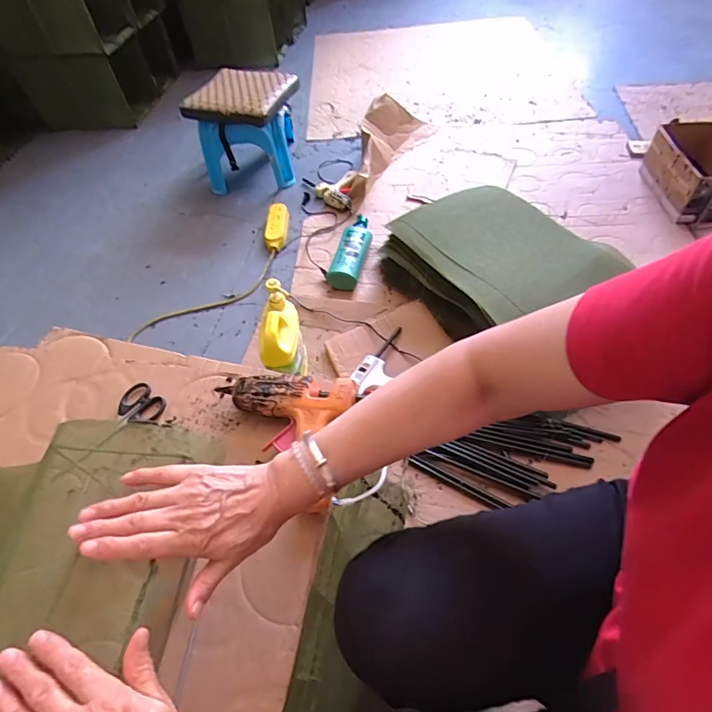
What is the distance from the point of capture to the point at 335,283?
1170mm

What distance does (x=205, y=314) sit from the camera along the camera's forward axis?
45.83 inches

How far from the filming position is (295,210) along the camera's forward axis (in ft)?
4.657

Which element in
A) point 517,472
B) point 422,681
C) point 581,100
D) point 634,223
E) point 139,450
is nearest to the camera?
point 422,681

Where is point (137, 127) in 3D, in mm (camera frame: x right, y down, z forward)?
(-877, -920, 1782)

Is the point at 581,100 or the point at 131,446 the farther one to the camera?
the point at 581,100

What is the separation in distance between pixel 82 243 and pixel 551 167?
1.506m

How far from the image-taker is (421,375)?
37.7 centimetres

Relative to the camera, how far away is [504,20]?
7.257ft

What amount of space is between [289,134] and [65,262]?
33.85 inches

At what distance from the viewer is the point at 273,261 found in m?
1.279

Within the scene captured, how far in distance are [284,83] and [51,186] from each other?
0.942m

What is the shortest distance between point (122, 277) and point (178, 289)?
0.564 feet

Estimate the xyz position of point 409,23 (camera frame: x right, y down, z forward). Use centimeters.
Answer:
(27.1, -169.3, 225.3)

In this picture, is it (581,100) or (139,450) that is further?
(581,100)

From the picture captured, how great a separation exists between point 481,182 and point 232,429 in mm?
1243

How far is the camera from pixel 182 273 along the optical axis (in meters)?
1.291

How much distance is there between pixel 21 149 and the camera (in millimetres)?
1716

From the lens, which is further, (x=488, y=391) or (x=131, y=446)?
(x=131, y=446)

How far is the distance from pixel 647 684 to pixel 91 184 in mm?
1905

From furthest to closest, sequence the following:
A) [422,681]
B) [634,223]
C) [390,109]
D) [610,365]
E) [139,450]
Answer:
[390,109] → [634,223] → [139,450] → [422,681] → [610,365]

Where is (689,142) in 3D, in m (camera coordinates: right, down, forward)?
(0.924, -0.591, 1.226)

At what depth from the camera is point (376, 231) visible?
4.244 feet
